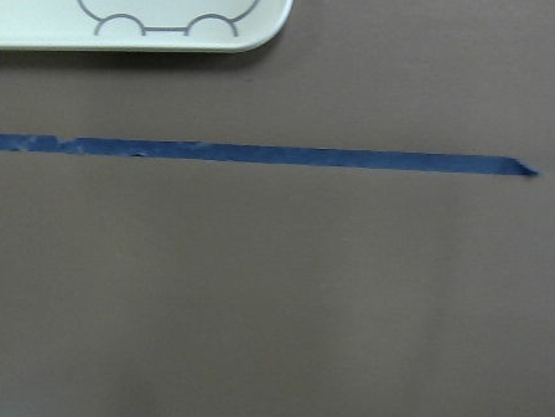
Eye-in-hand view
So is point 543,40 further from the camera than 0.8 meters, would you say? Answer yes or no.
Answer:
no
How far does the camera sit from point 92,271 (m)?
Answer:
0.335 meters
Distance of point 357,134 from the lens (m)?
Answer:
0.325 meters
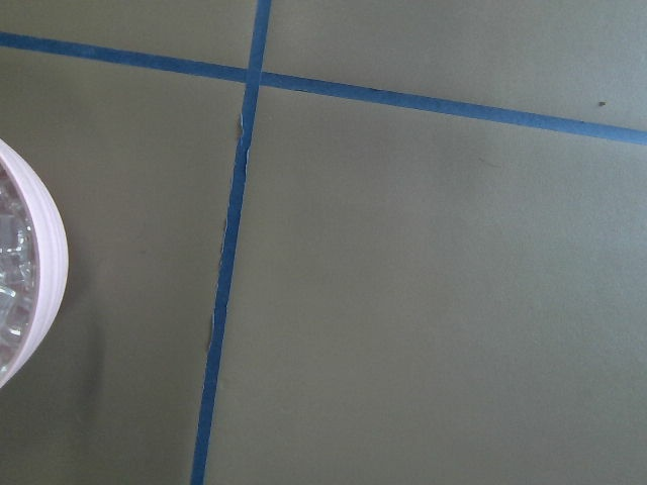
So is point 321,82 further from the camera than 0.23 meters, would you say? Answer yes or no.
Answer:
yes
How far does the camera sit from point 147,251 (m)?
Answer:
0.344 meters
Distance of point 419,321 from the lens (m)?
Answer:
0.353 meters
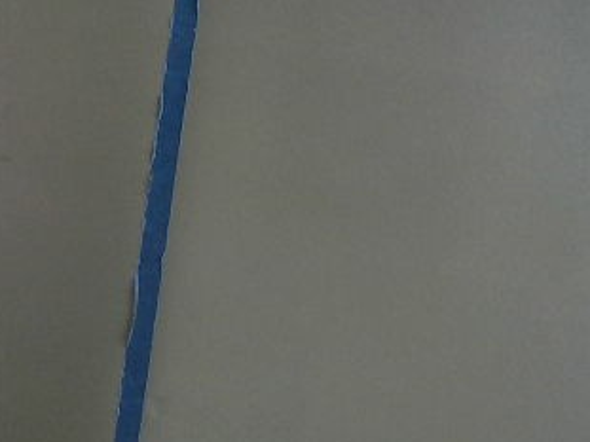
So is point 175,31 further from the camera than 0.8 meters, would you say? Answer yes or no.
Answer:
no
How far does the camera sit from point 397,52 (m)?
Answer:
0.340 meters
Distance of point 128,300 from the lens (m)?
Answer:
0.358 meters
